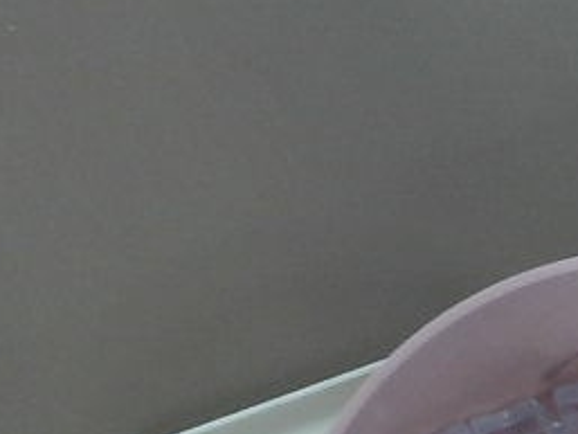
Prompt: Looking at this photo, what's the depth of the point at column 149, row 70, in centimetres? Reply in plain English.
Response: I'd say 40.2 cm.

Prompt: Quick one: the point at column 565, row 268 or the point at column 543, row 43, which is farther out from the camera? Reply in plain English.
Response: The point at column 543, row 43, I'd say.

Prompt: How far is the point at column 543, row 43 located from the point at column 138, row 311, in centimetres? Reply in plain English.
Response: roughly 17.9 cm

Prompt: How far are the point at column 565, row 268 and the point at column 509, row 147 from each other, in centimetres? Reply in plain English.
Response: Around 12.5 cm.

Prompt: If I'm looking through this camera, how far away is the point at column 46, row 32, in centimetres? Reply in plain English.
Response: About 40.9 cm from the camera.

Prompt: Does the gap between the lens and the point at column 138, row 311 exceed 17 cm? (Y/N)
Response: Y

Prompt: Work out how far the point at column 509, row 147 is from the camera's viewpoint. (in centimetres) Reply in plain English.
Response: Depth: 38.4 cm.

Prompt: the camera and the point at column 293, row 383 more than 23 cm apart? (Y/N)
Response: Y

